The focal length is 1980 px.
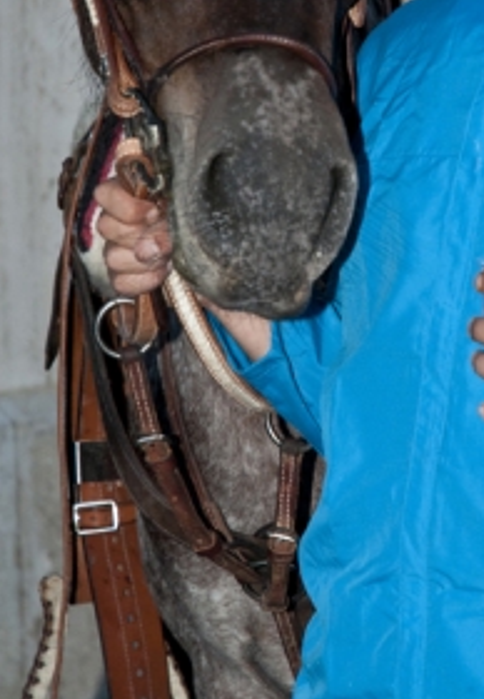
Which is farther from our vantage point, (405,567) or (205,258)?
(205,258)

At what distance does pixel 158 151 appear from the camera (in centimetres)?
226

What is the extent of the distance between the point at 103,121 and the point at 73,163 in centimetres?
30

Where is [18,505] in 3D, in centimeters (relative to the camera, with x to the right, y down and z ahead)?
(-57, 40, 518)

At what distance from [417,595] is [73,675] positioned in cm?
368

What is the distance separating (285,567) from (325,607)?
82 centimetres

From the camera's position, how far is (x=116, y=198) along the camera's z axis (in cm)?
220

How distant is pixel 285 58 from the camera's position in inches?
83.3

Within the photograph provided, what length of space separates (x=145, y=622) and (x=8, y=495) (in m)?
2.10

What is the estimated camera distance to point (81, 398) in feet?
10.1

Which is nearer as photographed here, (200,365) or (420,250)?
(420,250)

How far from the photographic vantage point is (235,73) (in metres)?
2.12

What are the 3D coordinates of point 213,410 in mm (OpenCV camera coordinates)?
(-41, 88, 2878)

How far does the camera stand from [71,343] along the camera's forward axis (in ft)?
10.1

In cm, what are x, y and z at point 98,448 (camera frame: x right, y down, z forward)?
(-22, 15, 309)

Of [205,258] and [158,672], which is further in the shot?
[158,672]

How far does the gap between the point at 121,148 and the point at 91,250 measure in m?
0.45

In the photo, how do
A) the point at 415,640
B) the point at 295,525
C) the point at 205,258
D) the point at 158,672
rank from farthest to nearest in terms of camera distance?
the point at 158,672 > the point at 295,525 > the point at 205,258 > the point at 415,640

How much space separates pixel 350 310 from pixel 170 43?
0.51 m

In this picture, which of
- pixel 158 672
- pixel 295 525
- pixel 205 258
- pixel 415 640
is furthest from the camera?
pixel 158 672

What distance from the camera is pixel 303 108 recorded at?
80.9 inches

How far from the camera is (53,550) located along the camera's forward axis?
17.2ft

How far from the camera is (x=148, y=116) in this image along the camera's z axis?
2.32 metres
